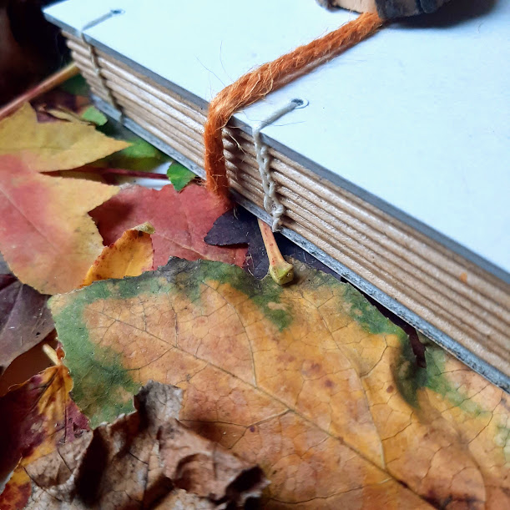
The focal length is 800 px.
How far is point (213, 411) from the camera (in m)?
0.13
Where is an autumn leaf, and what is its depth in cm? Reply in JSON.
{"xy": [169, 222], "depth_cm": 17.1}
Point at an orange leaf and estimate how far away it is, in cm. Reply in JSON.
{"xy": [124, 256], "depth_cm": 16.0}
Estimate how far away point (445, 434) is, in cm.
12.8
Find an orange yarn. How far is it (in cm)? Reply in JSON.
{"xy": [269, 84], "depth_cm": 15.3}
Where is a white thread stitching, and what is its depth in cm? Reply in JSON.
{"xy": [265, 168], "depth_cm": 15.3}
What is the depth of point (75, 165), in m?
0.18
